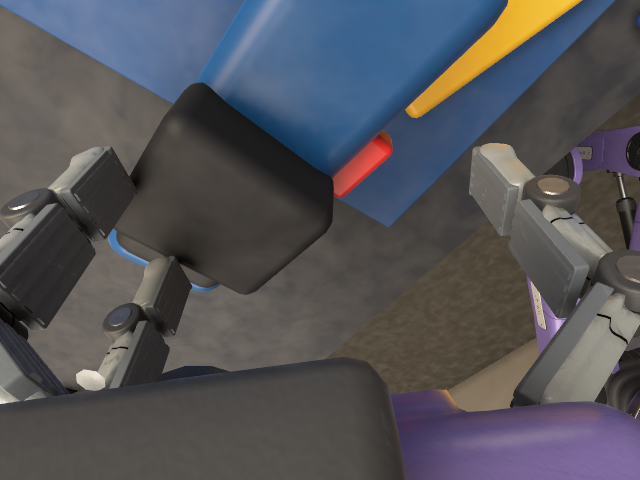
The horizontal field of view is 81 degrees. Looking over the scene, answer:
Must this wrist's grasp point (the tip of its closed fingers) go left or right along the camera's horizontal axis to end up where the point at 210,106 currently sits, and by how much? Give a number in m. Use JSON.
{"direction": "left", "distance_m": 0.037}

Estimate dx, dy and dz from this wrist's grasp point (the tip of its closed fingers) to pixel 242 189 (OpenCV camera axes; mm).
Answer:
(-25, -2, -8)

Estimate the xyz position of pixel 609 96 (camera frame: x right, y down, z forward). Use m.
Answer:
(0.230, -0.114, 0.300)

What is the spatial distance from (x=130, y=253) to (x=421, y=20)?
189 mm

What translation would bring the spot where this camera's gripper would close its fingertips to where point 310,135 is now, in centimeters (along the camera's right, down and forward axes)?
(0.1, -2.8, 0.8)

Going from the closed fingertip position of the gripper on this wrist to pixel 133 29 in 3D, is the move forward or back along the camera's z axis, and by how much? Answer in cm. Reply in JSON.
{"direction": "forward", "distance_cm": 10.0}

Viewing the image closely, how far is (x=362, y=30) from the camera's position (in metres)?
0.132

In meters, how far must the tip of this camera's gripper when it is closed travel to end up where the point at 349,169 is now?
0.041

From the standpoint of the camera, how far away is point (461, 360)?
6.207 ft

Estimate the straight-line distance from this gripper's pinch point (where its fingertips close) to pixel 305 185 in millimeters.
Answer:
8

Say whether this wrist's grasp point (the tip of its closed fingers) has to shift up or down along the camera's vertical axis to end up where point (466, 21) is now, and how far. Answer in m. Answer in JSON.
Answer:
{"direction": "up", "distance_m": 0.058}

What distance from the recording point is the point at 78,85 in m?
0.280

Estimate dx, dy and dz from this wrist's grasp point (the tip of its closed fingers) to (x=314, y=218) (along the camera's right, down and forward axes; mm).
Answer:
(2, 8, 2)

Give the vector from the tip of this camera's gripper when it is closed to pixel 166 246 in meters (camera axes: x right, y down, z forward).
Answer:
(-0.064, 0.020, 0.016)

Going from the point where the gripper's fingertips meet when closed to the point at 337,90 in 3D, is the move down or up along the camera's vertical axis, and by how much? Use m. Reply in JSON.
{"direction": "up", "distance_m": 0.041}

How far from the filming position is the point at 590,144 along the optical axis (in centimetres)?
79.8

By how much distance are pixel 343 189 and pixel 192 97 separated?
8.4cm

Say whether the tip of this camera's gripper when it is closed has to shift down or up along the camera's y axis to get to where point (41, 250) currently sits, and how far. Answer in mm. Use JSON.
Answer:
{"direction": "down", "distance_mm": 20}

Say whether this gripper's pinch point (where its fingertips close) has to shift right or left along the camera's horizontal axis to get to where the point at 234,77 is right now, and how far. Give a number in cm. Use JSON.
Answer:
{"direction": "left", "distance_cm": 2.8}

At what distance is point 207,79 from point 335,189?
7.8 cm
